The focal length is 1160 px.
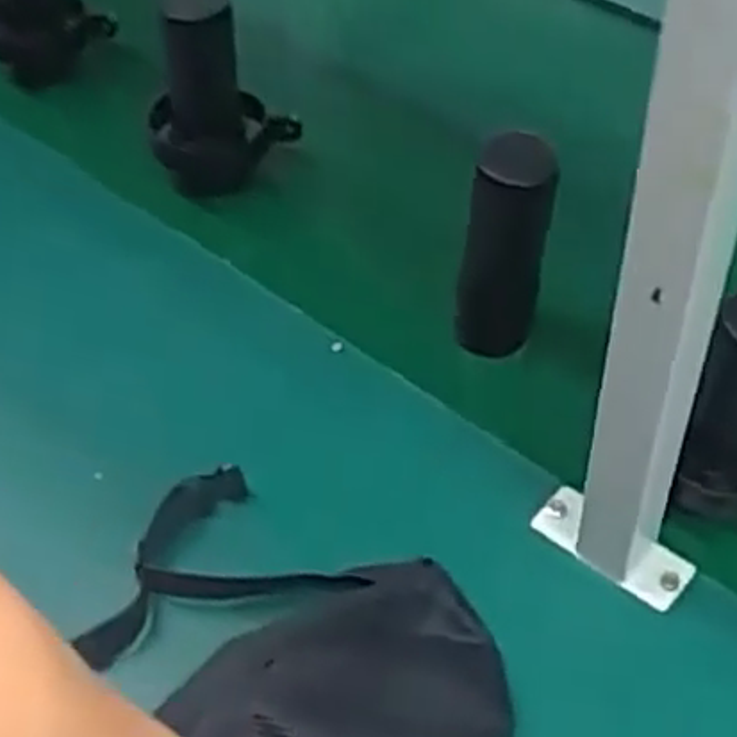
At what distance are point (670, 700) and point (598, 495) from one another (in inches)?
4.87

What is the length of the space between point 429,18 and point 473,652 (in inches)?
37.93

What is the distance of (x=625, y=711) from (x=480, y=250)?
1.026 feet

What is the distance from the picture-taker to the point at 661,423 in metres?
0.618

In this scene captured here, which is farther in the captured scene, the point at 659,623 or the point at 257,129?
the point at 257,129

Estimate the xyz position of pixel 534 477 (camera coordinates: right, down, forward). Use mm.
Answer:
(110, 72, 766)

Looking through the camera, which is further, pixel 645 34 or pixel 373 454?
pixel 645 34

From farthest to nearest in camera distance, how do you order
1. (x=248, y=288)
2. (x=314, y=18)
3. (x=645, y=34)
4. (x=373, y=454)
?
(x=314, y=18), (x=645, y=34), (x=248, y=288), (x=373, y=454)

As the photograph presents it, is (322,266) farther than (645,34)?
No

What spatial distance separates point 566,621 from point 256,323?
0.332m

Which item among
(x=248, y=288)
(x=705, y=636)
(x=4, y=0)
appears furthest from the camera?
(x=4, y=0)

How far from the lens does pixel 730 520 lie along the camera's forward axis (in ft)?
2.395

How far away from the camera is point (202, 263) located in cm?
92.9

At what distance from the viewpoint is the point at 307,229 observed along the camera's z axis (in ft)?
3.254

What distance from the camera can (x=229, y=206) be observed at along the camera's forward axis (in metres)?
0.983

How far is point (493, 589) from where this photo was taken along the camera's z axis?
719 millimetres

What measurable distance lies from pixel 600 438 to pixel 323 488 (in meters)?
0.218

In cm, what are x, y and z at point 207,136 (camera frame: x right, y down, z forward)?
(-13.0, -18.8, 94.5)

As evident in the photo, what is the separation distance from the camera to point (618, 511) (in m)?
0.681

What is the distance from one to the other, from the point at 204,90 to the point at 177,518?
36.4 cm

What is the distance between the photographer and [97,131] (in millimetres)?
1124

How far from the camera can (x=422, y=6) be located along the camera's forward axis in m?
1.421

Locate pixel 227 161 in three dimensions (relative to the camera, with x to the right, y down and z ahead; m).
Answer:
(-0.116, -0.171, 0.958)
